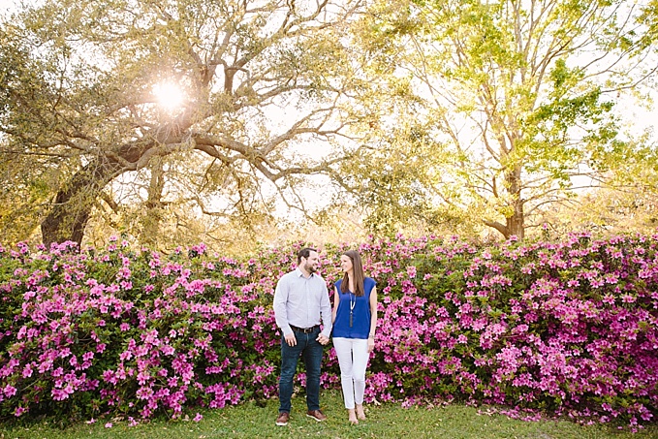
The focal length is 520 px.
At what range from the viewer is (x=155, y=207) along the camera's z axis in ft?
36.4

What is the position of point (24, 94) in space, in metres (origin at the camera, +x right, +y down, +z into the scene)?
(-5.84, -2.40, 9.93)

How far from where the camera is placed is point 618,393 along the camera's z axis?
18.7ft

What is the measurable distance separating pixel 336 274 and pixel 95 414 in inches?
116

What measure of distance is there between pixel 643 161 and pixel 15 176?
14.9 metres

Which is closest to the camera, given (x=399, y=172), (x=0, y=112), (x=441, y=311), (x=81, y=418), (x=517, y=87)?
(x=81, y=418)

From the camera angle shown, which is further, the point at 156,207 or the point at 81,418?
the point at 156,207

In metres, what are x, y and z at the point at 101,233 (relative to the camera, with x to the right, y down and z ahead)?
(-5.72, 0.34, 12.99)

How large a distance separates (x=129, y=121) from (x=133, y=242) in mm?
2670

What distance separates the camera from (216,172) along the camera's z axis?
13.6 meters

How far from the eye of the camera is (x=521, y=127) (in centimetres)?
1404

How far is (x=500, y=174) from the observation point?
49.3ft

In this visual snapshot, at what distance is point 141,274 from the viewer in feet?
19.6

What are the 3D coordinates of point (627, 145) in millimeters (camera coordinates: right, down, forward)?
(8111, -2001, 14062)

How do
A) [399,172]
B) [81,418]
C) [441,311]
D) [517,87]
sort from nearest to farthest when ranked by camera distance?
[81,418]
[441,311]
[399,172]
[517,87]

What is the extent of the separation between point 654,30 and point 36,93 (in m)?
15.7

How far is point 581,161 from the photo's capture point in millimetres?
14758

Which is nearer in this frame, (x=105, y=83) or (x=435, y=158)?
(x=105, y=83)

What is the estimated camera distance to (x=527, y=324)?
234 inches

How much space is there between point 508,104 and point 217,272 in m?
11.1

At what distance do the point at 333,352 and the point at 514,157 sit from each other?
964 centimetres

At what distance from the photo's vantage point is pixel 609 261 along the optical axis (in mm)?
6176

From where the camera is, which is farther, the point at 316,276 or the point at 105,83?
the point at 105,83
